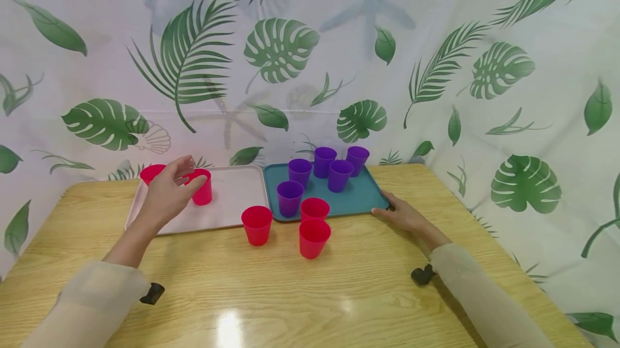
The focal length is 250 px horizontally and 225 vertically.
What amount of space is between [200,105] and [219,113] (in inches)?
1.71

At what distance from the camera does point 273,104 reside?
0.584 m

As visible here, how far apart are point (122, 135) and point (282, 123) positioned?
1.198ft

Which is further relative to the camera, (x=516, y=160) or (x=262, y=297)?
(x=516, y=160)

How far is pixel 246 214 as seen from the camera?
0.487m

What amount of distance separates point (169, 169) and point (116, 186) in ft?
1.057

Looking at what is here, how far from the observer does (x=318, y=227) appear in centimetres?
47.8

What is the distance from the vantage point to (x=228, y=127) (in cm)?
60.4

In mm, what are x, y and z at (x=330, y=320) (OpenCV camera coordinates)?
(49, 280, 431)

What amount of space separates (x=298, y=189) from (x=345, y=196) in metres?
0.176

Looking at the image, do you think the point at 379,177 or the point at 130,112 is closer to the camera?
the point at 130,112

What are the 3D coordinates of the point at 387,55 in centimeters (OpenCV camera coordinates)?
(18.9, -28.7, 55.0)

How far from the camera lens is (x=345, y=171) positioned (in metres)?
0.640

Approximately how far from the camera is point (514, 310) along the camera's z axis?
37.7 centimetres

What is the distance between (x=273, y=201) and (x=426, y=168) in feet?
1.677

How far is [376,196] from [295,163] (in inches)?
9.80

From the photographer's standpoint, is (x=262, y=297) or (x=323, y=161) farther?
(x=323, y=161)

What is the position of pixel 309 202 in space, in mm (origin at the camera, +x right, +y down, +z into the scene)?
(15, 67, 522)

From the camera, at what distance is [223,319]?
1.360 feet

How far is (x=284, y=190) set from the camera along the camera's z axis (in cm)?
55.9

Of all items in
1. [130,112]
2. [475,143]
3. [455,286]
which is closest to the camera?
[455,286]

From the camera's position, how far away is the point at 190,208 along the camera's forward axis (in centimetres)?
59.2

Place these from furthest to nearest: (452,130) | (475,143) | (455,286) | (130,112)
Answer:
(452,130) → (475,143) → (130,112) → (455,286)
